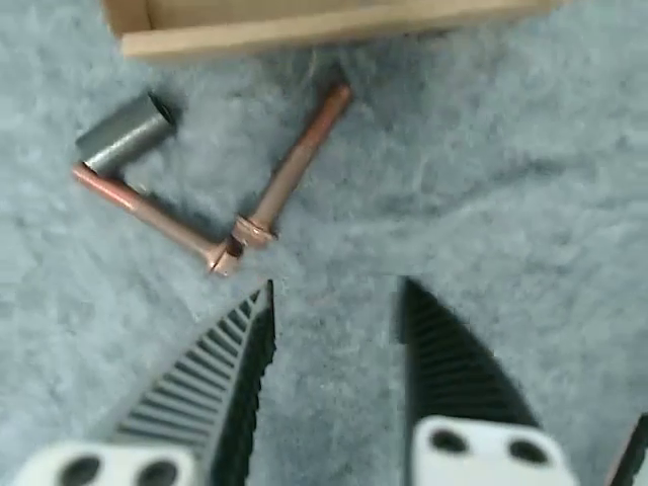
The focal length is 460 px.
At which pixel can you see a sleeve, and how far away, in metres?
(124, 134), 0.177 metres

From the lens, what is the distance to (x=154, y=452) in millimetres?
72

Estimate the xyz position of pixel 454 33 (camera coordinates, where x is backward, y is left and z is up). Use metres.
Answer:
(-0.172, -0.049, 0.080)

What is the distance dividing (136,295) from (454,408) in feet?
0.521

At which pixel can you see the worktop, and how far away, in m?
(525, 203), 0.186 m

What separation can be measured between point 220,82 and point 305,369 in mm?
127

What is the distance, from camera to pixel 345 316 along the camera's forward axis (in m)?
0.200

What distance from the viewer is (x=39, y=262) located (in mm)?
200

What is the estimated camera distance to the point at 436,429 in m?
0.077

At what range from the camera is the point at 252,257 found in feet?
0.642

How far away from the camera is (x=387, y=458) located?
21.9 centimetres

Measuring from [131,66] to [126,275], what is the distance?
8.7cm

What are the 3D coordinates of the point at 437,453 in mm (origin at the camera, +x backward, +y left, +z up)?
(-73, -18, -33)

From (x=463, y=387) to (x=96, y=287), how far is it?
0.170 metres

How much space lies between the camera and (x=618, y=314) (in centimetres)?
19.7

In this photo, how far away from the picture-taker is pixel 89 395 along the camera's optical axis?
213 mm
